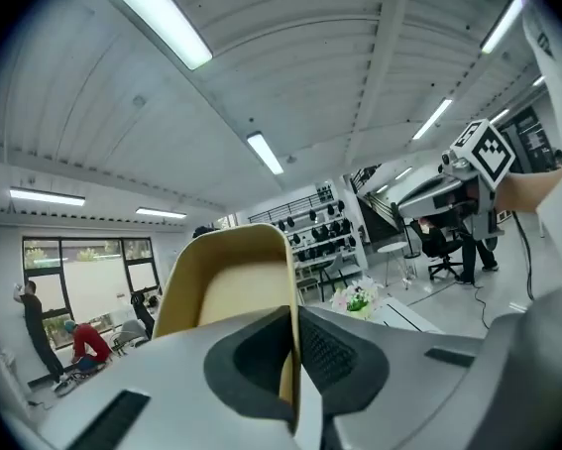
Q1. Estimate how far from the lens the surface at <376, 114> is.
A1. 6.7 feet.

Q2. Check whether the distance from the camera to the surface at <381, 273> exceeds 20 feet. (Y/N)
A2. N.

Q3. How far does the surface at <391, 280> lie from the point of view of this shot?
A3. 7.5 feet.

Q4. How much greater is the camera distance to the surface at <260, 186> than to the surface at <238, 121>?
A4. 7.3 feet.

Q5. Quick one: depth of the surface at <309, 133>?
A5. 7.8 feet.

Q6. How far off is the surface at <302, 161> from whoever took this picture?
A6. 10.7 feet.

